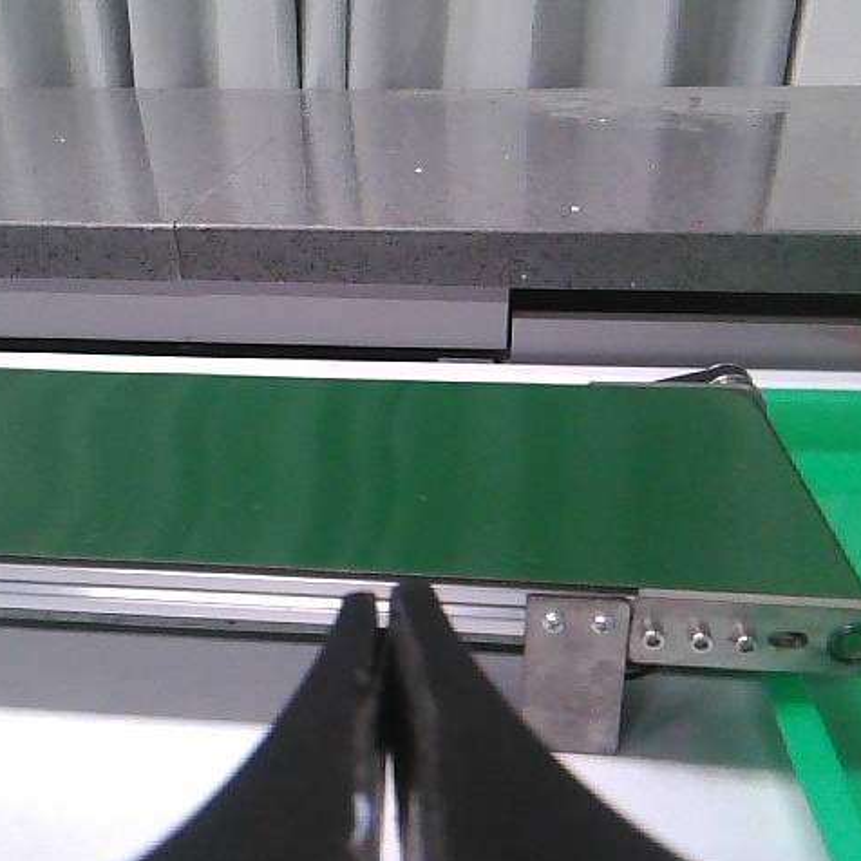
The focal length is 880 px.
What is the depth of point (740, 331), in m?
0.569
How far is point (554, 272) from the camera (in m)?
0.555
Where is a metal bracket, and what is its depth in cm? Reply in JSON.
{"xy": [576, 633], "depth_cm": 28.7}
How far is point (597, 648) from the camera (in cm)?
28.9
